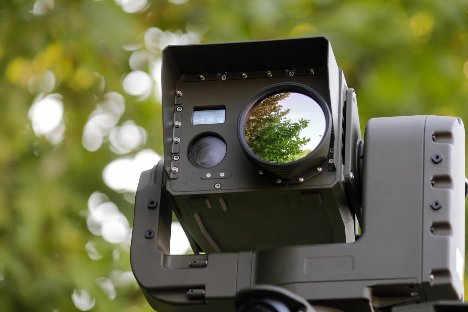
Operator: Guess how far the camera sun shade hood at (245, 63) is from the lens. Answer in metres.
Robot: About 1.38 m
Operator: I want to know how far the circular lens rim at (269, 94) is from the camera. Answer in metres.
Robot: About 1.33 m
Operator: Find the depth of point (234, 257). Answer in metres.
Robot: About 1.31 m
Operator: Give the 3D distance separating the camera housing at (243, 172) and point (269, 95). Answer in metres.
Robot: About 0.11 m
Operator: Quick one: depth of the lens barrel at (285, 129), in metres?
Robot: About 1.30 m
Operator: Distance between the camera sun shade hood at (245, 63) and the circular lens rim at (269, 94) please
Answer in metres.
Robot: About 0.07 m
Operator: Give me the depth of the smaller camera lens at (207, 152). Answer in metres.
Robot: About 1.35 m
